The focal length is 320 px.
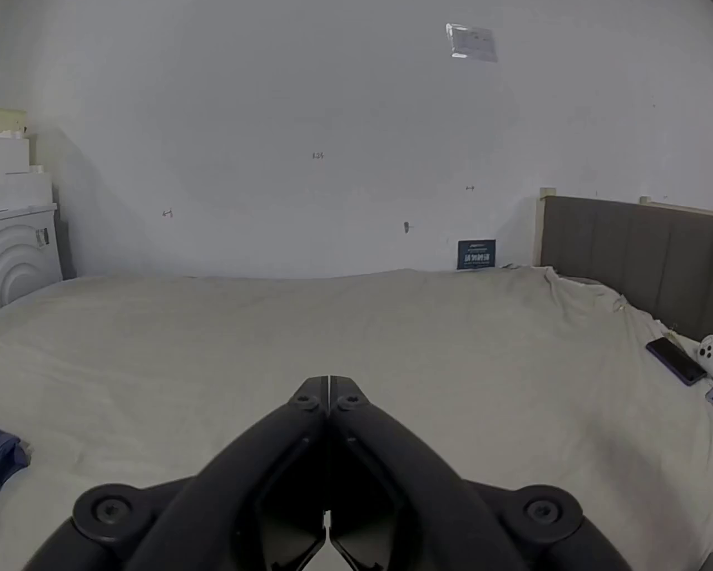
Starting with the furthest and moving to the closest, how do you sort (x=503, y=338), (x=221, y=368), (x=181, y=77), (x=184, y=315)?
(x=181, y=77) > (x=184, y=315) > (x=503, y=338) > (x=221, y=368)

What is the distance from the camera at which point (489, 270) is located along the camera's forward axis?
1.190 meters

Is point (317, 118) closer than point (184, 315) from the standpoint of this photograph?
No

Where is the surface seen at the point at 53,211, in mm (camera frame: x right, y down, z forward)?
(-1357, -283, 940)

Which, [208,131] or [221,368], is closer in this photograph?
[221,368]

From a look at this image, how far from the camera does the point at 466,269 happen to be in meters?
1.290

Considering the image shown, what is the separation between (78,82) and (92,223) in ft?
2.396

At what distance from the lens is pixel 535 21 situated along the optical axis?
96.6cm

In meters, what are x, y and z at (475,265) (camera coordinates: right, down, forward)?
(0.509, -0.074, 1.289)

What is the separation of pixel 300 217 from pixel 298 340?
2.074 ft

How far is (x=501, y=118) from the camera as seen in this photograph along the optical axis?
1.109m

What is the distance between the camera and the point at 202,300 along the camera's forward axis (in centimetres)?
88.9

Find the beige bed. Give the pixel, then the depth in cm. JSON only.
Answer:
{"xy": [255, 335], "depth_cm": 69.8}

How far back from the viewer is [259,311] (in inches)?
32.42

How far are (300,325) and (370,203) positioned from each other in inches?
24.53

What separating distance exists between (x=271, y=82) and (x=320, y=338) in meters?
0.973

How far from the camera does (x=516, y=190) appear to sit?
120.4 cm

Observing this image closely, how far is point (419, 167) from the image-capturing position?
1.153 metres
